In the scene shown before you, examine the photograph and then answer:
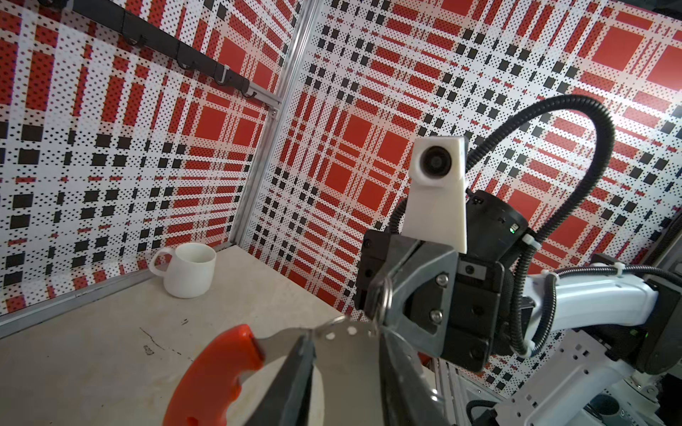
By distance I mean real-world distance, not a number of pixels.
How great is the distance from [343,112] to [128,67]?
47.6cm

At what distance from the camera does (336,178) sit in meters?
0.742

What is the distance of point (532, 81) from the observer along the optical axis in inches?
22.42

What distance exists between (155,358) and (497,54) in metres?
0.928

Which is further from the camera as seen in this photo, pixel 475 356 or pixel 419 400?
pixel 475 356

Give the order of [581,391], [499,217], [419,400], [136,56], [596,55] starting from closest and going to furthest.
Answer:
[419,400] → [499,217] → [581,391] → [136,56] → [596,55]

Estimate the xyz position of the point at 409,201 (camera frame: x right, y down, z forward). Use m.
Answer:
(0.052, -0.007, 0.192)

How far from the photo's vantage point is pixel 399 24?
634 millimetres

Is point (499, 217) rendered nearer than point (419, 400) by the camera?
No

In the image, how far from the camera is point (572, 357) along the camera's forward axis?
0.362 meters

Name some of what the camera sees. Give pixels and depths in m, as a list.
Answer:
- white mug [190,271]: 0.513 m

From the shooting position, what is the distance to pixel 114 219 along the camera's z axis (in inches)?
19.13

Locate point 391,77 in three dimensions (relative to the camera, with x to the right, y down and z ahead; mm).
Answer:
(130, -342, 657)

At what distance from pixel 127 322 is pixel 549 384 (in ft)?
2.356

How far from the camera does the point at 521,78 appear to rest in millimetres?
575

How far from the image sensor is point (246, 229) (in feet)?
2.807

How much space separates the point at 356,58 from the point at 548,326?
2.278 ft

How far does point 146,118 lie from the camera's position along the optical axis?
1.462ft
